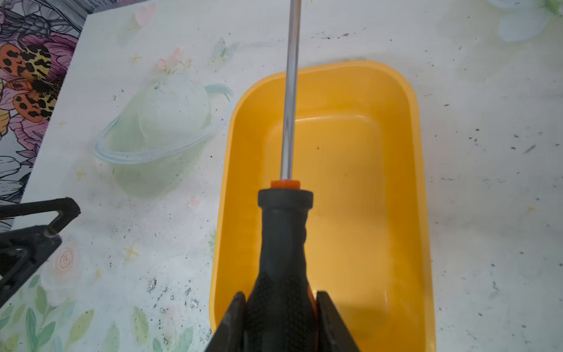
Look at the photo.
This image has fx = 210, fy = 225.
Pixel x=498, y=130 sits 0.192 meters from the camera.
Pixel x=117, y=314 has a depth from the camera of 0.283 meters.
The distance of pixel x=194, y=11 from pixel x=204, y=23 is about 0.038 meters.
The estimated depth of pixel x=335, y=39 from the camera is 0.263 meters.
